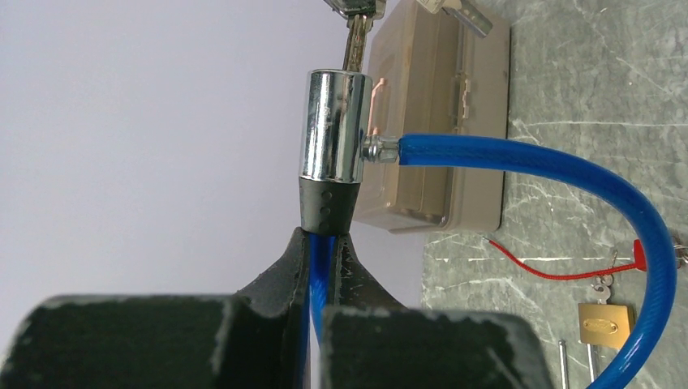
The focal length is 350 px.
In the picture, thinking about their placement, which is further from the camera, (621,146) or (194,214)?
(194,214)

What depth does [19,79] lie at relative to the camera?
0.607m

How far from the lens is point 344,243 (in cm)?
12.3

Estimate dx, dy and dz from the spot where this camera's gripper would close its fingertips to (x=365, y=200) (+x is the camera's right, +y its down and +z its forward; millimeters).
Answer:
(47, -11, 494)

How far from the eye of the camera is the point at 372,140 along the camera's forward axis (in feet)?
0.432

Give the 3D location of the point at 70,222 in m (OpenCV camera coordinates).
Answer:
(-0.479, 0.045, 0.607)

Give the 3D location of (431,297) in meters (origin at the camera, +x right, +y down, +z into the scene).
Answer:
(0.187, 0.215, 0.744)

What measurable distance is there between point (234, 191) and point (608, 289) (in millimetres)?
614

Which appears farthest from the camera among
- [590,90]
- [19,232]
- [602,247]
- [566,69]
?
[19,232]

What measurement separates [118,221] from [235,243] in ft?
0.691

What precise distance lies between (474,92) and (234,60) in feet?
1.593

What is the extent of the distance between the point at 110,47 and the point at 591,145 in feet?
2.704

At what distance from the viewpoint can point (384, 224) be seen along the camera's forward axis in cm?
66.5

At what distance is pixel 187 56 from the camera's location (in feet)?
2.306

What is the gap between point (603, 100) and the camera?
450 millimetres

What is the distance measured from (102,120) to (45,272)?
28.3 centimetres

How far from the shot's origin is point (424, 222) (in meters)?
0.560

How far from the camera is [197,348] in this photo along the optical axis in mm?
31

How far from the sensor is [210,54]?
28.26 inches

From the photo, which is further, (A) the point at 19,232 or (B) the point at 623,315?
(A) the point at 19,232

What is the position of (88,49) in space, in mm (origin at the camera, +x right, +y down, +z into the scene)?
(-475, -276, 647)

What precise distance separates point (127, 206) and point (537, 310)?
27.52 inches

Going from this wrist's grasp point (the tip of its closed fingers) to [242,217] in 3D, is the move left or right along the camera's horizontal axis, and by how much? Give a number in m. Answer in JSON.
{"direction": "left", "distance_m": 0.195}

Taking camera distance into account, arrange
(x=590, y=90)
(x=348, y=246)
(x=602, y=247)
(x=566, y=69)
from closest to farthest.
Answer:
(x=348, y=246)
(x=602, y=247)
(x=590, y=90)
(x=566, y=69)

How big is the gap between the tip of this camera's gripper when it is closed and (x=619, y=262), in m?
0.410

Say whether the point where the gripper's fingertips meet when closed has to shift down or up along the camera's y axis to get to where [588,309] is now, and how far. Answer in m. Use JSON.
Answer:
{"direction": "down", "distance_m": 0.115}

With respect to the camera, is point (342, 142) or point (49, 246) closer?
point (342, 142)
